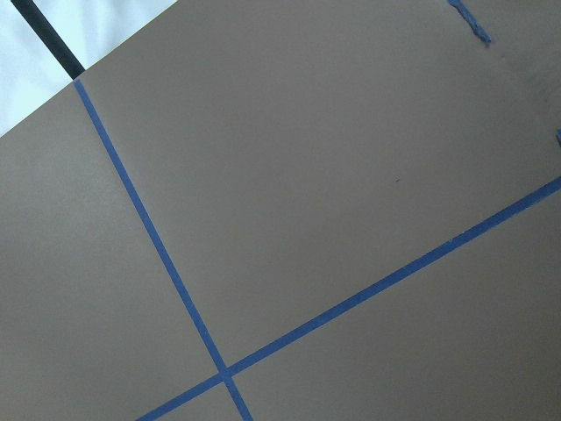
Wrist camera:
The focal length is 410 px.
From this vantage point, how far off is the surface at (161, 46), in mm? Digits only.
484
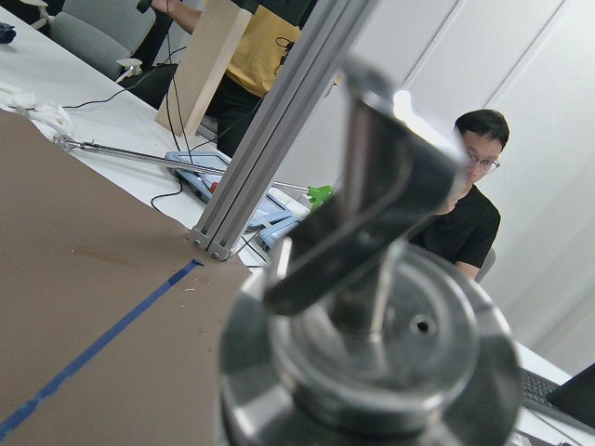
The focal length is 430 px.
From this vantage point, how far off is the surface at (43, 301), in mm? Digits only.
416
